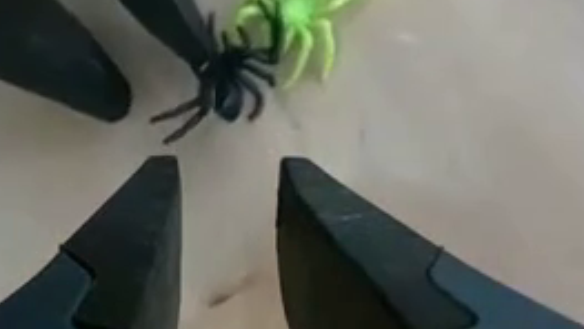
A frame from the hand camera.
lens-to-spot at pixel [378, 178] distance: 0.14 m
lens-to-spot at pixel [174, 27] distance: 0.14 m
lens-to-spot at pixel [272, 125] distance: 0.15 m
